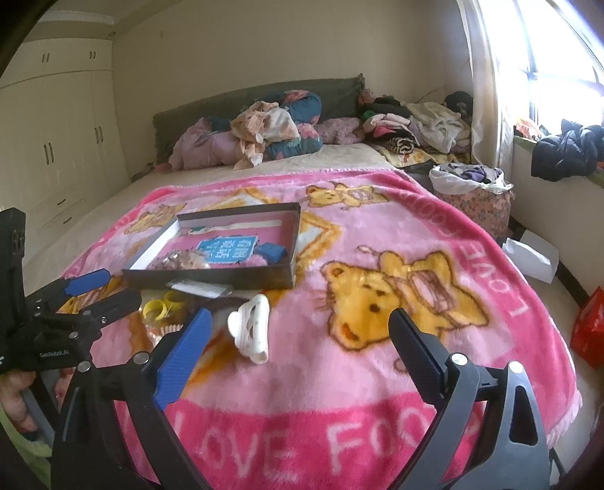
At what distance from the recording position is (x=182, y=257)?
0.355 m

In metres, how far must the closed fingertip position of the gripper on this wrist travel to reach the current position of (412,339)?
0.065

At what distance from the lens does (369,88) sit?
5.923 feet

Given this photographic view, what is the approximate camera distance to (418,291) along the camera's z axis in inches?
10.68

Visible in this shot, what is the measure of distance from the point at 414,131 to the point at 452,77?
96.3cm

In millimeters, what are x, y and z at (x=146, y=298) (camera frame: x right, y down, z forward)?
(-245, 82, 305)

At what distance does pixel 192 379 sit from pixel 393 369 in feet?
0.685

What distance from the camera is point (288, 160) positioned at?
3.901 ft

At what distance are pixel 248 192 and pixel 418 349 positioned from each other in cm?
68.1

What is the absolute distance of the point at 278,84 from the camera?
181.6 cm

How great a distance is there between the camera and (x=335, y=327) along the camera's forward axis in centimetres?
22.8

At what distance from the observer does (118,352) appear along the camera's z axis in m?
0.214

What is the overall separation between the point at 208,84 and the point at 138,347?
2543 millimetres

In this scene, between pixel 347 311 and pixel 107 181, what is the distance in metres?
3.057

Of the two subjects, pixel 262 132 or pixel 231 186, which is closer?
pixel 231 186

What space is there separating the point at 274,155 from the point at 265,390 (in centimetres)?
124.5

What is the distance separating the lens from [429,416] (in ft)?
0.455

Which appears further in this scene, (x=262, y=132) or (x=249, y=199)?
(x=262, y=132)

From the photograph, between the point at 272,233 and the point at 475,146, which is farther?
the point at 475,146

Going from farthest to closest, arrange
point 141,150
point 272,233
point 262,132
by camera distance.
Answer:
point 141,150
point 262,132
point 272,233

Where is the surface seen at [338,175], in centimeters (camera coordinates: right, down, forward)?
(13.4, -25.2, 78.2)

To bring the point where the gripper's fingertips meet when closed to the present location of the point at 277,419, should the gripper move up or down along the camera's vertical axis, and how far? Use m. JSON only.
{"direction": "down", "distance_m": 0.112}

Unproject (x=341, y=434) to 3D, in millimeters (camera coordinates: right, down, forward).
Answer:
(34, 153, 142)

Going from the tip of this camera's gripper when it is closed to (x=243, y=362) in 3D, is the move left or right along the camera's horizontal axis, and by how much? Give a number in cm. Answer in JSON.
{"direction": "left", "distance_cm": 6.0}

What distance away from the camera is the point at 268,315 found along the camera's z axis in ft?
0.866

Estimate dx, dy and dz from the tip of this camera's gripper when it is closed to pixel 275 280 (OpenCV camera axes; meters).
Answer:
(-0.034, 0.008, 0.171)

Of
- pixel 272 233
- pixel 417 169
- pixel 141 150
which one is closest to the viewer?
pixel 272 233
